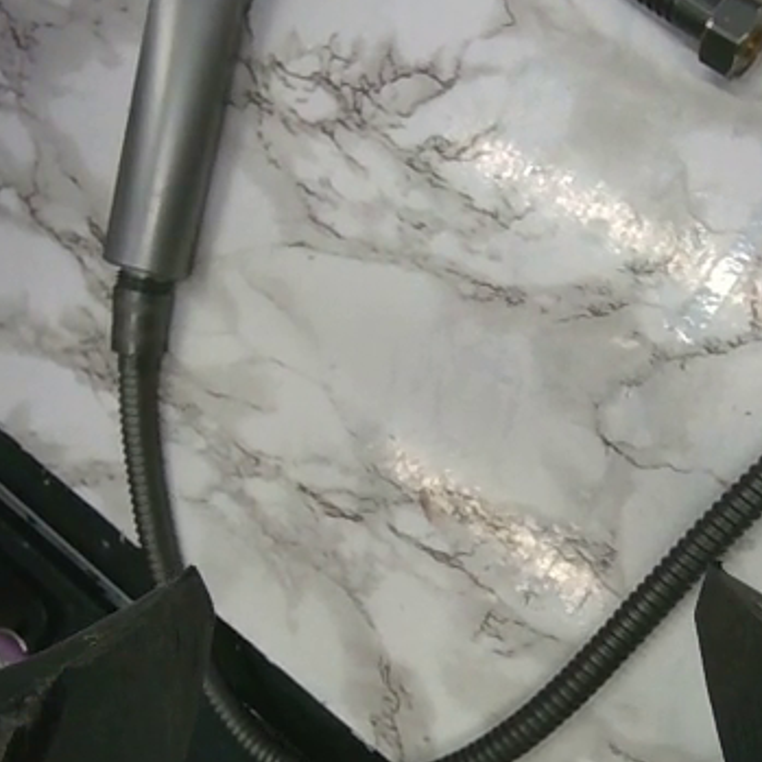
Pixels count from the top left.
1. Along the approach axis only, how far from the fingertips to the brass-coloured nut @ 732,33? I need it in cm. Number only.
18.2
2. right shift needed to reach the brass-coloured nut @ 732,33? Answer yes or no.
Yes.
